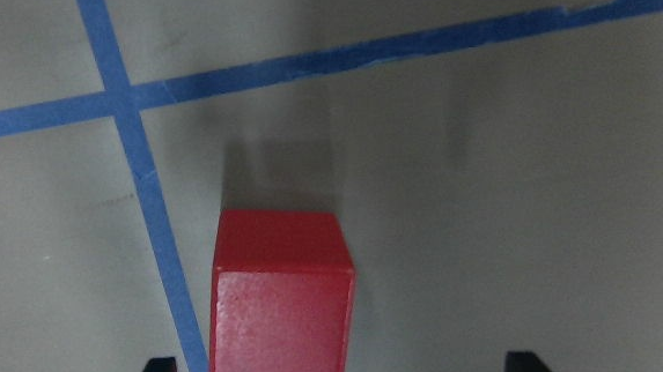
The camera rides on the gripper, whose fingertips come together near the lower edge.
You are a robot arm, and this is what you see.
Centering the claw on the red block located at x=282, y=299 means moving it 0.7 inches to the left and 0.4 inches up.
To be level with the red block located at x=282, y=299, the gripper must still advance 1.2 inches.
